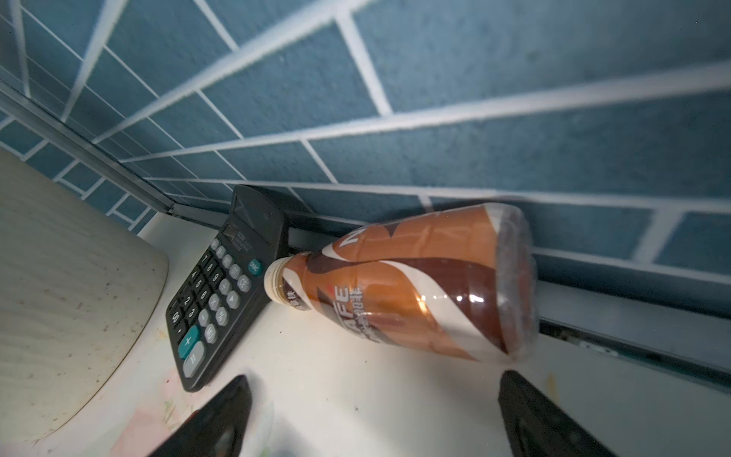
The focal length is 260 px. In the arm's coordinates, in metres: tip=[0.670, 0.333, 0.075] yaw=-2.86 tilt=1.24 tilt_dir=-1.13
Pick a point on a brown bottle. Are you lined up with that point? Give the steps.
Brown bottle: pixel (427, 281)
Going straight down, the gripper lands at: (411, 411)
Error right in the image ≈ 0.030 m
Error up in the image ≈ 0.025 m
Image right, in the arm's axes = (cos(yaw), sin(yaw)) = (cos(-2.86), sin(-2.86)) = (-0.961, -0.278)
Image up, in the arm's axes = (-sin(yaw), cos(yaw)) = (0.278, -0.961)
Move = error right × image right + error up × image up = 0.030 × (-0.961, -0.278) + 0.025 × (0.278, -0.961) = (-0.022, -0.032) m
New position = tip + move = (0.670, 0.333) + (-0.022, -0.032) = (0.648, 0.301) m
Length of the move = √((-0.022)² + (-0.032)²) = 0.039 m
Lined up (within 0.02 m)? 0.039 ≥ 0.02, so no
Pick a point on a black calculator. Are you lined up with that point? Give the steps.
Black calculator: pixel (214, 308)
Going straight down, the gripper lands at: (411, 411)
Error right in the image ≈ -0.152 m
Error up in the image ≈ 0.077 m
Image right, in the arm's axes = (cos(yaw), sin(yaw)) = (cos(-2.86), sin(-2.86)) = (-0.961, -0.278)
Image up, in the arm's axes = (-sin(yaw), cos(yaw)) = (0.278, -0.961)
Move = error right × image right + error up × image up = -0.152 × (-0.961, -0.278) + 0.077 × (0.278, -0.961) = (0.167, -0.032) m
New position = tip + move = (0.670, 0.333) + (0.167, -0.032) = (0.837, 0.301) m
Length of the move = √(0.167² + (-0.032)²) = 0.170 m
Lined up (within 0.02 m)? 0.170 ≥ 0.02, so no
